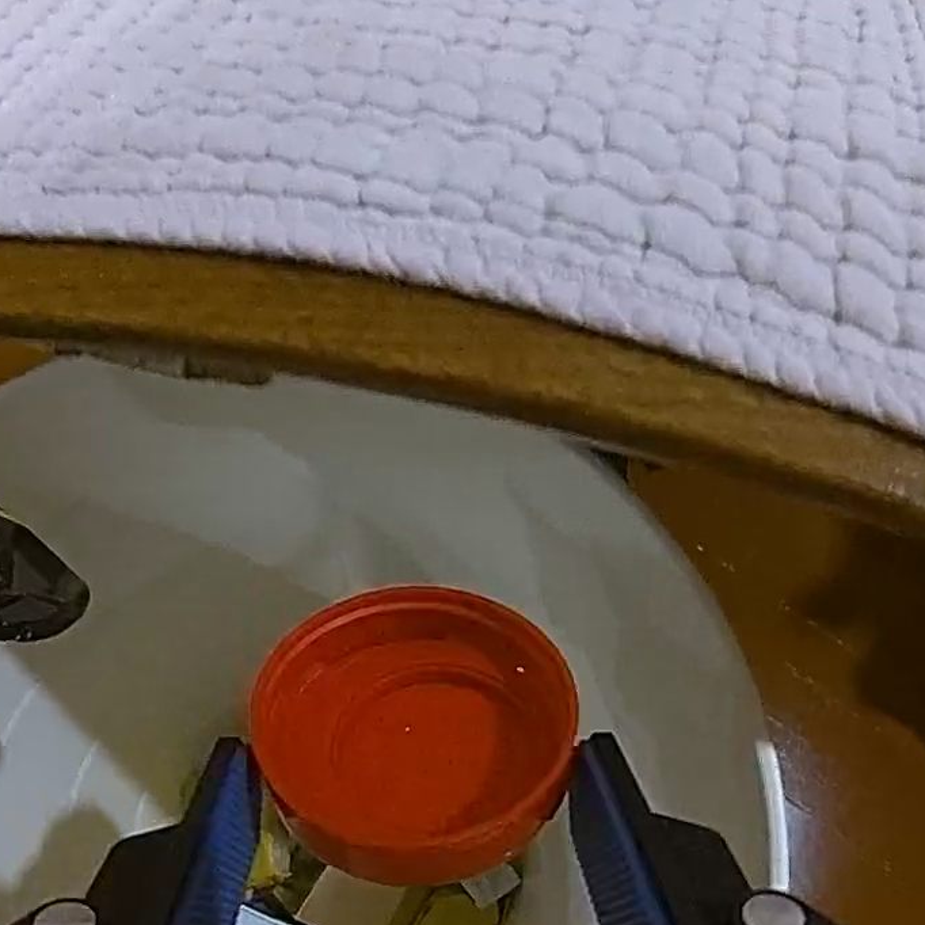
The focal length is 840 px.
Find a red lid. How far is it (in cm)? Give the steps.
Location: (410, 718)
Opposite edges: (251, 735), (575, 735)
Size in the image = 575 - 251 = 324 px
Actual size ~ 4.6 cm
Depth = focal length * actual size / size in the image = 840 * 4.6 / 324 = 11.9 cm
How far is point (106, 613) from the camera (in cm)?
30.2
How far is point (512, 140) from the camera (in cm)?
14.0
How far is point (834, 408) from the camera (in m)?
0.12
